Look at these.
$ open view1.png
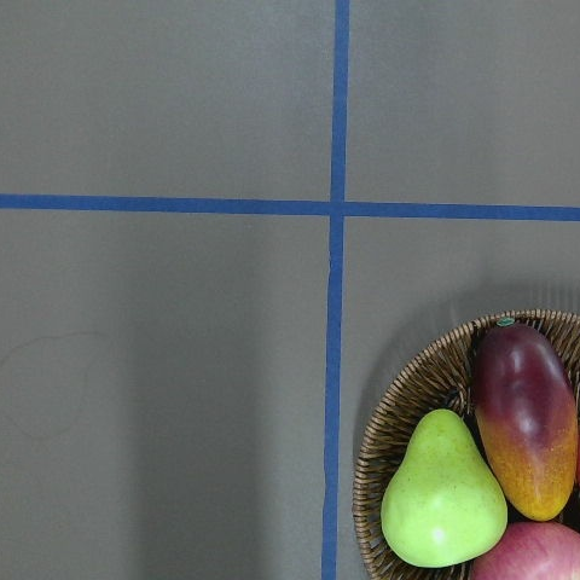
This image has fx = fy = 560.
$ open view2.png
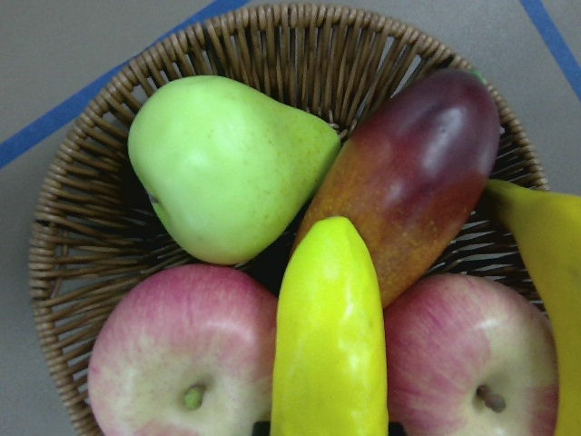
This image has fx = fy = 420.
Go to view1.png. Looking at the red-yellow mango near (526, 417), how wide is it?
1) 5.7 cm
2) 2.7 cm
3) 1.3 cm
1)
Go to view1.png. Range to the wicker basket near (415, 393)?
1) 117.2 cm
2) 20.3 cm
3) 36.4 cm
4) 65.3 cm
3)
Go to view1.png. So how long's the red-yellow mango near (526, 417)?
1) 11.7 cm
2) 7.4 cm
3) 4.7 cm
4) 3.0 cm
1)
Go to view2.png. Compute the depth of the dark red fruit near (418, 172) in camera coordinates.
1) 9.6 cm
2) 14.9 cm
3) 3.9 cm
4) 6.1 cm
2)
